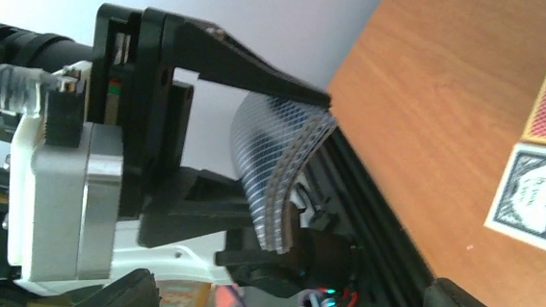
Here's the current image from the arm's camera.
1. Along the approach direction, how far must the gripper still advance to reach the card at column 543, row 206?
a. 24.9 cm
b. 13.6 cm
b.
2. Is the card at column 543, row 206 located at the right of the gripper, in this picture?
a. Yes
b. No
a.
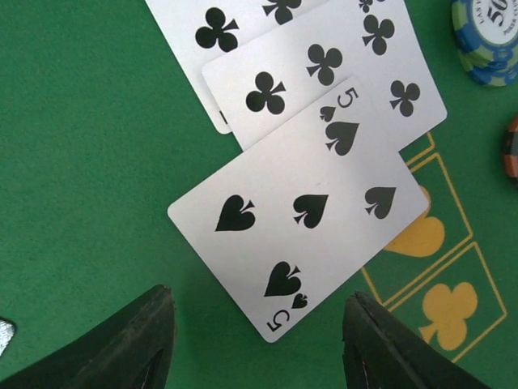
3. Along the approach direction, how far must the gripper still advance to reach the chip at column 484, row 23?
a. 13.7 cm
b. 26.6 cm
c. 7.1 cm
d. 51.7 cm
c.
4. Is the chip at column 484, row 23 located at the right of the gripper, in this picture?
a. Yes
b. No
a.
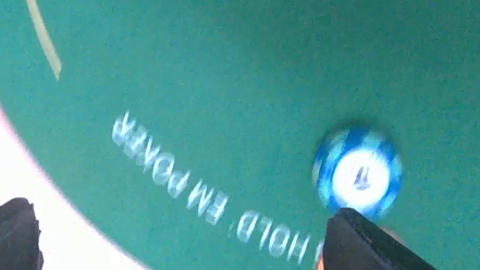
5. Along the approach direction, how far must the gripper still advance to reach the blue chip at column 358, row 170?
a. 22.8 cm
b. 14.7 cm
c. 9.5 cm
c.
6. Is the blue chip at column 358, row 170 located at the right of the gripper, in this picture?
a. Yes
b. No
a.
